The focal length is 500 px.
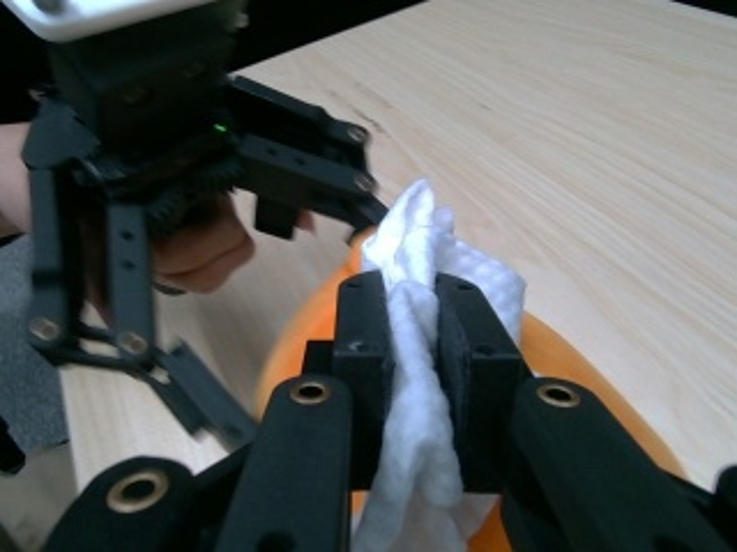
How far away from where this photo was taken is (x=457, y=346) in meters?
0.08

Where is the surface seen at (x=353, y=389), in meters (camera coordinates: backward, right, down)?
(-0.073, -0.002, 0.017)

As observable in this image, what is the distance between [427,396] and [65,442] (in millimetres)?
348

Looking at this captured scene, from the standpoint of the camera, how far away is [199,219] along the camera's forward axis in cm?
18.9

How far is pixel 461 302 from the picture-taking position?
0.292 ft

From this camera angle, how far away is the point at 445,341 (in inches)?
3.45

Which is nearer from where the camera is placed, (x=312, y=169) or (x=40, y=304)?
(x=40, y=304)

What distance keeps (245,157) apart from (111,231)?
49 mm

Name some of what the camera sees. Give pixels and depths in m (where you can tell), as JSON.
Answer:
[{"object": "white wipe", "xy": [420, 242], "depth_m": 0.115}, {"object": "plush toy", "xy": [581, 380]}]

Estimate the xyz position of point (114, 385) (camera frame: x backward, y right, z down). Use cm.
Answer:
(-25.7, -13.3, 5.7)

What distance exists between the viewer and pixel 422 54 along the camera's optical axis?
0.48m

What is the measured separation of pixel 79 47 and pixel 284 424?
0.13m

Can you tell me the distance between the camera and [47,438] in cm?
102.2

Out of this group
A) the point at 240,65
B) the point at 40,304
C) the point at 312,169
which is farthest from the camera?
the point at 240,65

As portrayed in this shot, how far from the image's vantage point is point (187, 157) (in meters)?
0.17

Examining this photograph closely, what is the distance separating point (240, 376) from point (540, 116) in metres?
0.29

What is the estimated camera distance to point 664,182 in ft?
1.03

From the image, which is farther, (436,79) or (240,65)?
(240,65)
